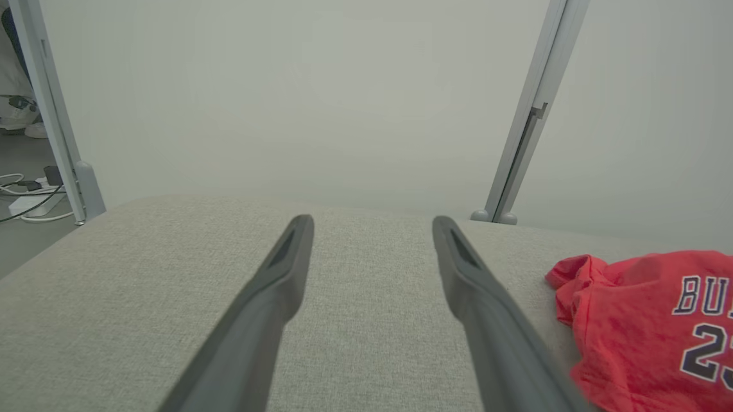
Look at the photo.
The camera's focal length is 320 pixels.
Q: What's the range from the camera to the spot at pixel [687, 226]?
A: Roughly 704mm.
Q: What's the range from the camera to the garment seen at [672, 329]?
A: Roughly 178mm.
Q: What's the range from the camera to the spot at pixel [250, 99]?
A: Roughly 667mm.
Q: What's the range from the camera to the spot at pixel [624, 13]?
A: Roughly 525mm.
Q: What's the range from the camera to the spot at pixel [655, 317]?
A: Roughly 185mm.
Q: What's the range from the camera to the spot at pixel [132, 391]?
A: Roughly 203mm.
